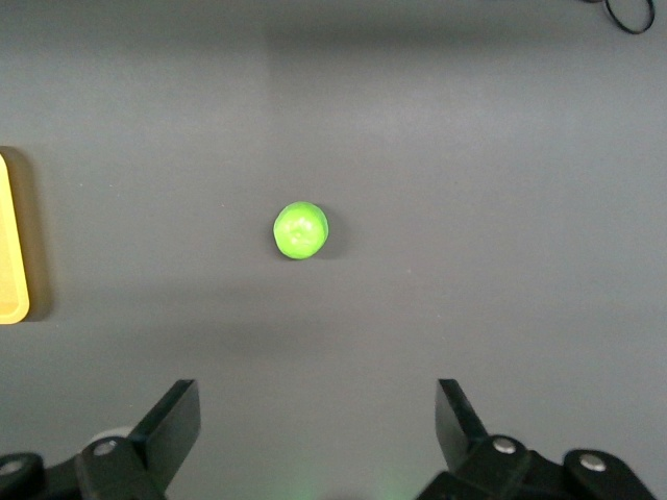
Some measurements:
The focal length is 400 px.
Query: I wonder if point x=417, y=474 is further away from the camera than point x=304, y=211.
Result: Yes
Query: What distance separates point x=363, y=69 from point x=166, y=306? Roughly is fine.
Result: 18 in
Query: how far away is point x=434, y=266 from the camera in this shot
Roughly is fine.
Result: 24 in
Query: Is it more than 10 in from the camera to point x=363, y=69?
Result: Yes
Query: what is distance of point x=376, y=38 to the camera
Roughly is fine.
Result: 21 in
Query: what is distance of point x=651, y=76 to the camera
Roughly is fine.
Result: 22 in
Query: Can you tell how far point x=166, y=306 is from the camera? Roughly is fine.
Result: 24 in
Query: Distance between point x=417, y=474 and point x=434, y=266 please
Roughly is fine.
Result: 14 in
